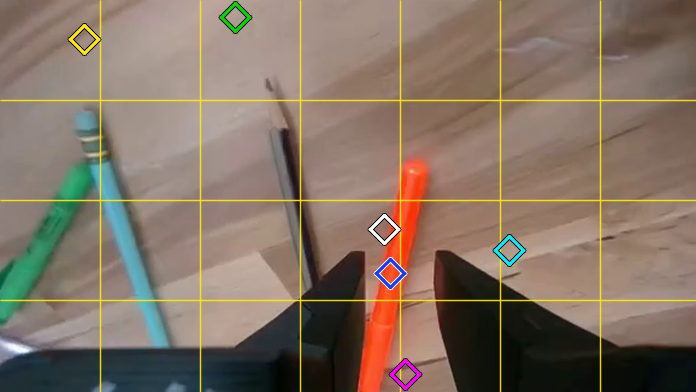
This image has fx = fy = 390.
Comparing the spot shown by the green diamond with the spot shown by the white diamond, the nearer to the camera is the spot shown by the green diamond.
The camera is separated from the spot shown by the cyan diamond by 15.3 cm.
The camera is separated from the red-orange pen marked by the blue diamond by 15.9 cm.
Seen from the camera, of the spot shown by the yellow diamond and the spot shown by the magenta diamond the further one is the spot shown by the magenta diamond.
